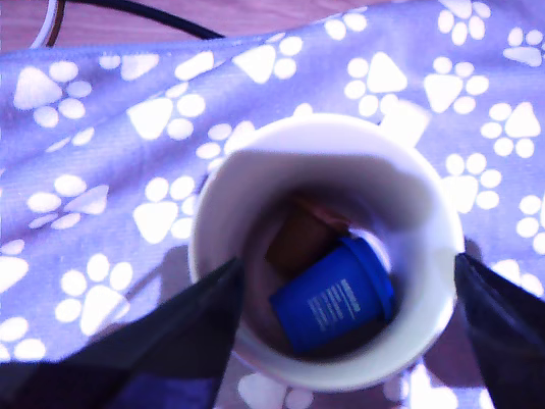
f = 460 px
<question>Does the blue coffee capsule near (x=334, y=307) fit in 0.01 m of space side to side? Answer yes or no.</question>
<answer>no</answer>
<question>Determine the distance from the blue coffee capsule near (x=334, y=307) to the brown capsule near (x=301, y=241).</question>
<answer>0.035 m</answer>
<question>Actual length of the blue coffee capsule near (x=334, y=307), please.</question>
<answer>0.043 m</answer>
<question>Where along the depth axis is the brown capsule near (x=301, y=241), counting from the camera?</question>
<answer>0.191 m</answer>
